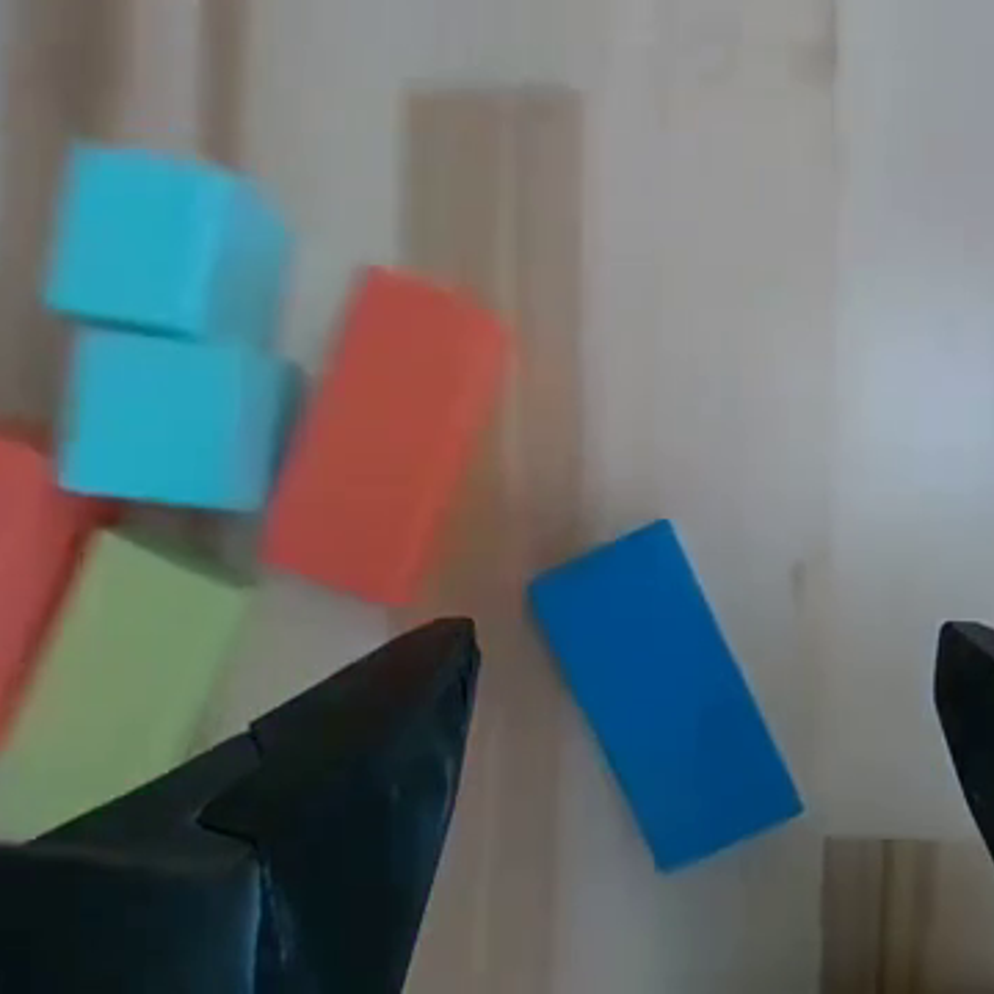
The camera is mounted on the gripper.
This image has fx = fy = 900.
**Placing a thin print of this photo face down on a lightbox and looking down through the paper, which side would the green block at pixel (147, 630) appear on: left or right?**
Right

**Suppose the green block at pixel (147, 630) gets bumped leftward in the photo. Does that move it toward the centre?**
No

